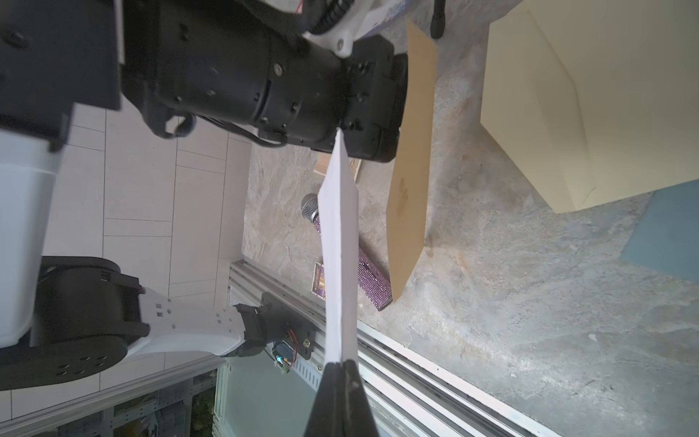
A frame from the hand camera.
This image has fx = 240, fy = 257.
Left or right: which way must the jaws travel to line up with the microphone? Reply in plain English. The answer is right.
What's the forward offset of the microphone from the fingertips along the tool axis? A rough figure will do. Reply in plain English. Approx. 24 cm.
